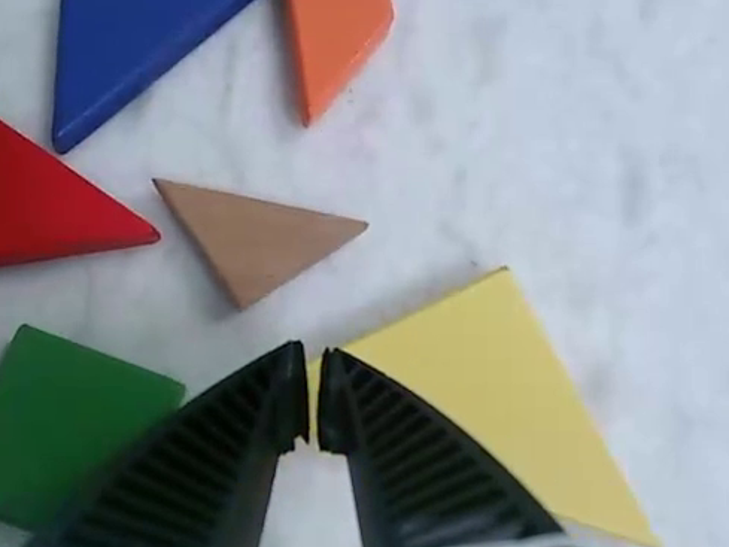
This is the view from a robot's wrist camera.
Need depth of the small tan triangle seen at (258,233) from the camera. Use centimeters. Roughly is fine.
15 centimeters.

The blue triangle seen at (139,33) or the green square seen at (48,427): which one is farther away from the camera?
The blue triangle.

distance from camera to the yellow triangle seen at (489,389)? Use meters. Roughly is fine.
0.15 meters.

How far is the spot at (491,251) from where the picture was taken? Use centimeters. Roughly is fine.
16 centimeters.

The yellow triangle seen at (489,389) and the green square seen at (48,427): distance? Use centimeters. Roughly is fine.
9 centimeters.

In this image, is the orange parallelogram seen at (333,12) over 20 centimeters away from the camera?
No.

